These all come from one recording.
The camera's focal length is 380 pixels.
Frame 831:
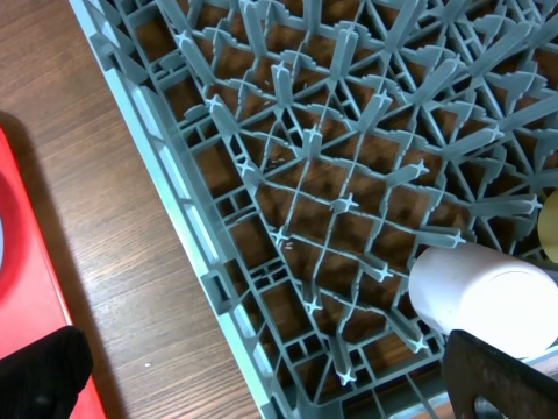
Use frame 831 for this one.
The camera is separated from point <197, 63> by 30 centimeters.
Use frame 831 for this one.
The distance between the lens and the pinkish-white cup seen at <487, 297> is 22 centimeters.
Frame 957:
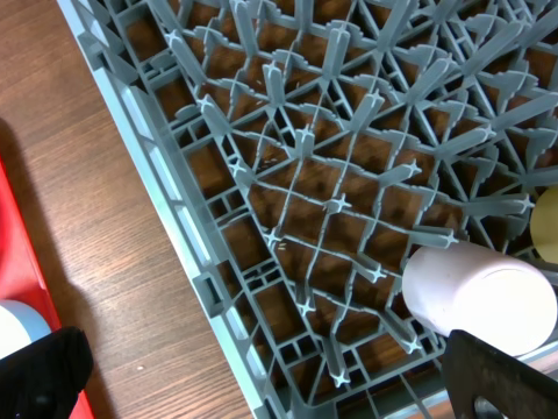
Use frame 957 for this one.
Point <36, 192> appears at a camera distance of 36 centimeters.
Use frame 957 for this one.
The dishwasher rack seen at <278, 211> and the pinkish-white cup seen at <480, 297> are 17 centimeters apart.
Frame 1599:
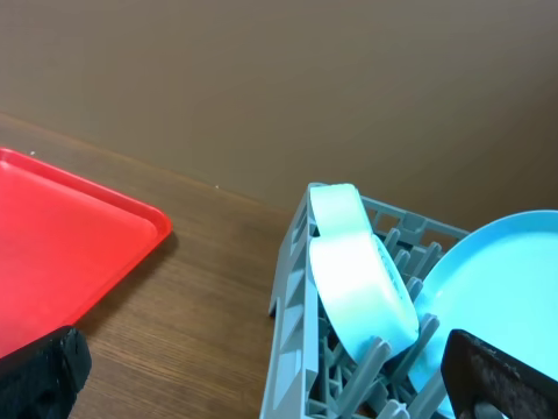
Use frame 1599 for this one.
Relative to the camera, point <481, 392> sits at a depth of 8 centimeters.
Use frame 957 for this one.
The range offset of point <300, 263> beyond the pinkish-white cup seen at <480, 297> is 12 centimeters.
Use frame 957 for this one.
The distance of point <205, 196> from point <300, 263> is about 11 centimeters.
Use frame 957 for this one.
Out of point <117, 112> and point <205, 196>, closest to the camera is point <117, 112>.
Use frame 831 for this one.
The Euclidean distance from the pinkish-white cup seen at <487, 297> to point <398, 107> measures 18 centimeters.
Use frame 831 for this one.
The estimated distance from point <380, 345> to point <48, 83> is 41 centimeters.
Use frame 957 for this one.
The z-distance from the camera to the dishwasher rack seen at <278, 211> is 34 centimeters.
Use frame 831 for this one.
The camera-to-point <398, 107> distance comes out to 33 centimeters.
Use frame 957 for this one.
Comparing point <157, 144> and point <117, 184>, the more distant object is point <117, 184>.
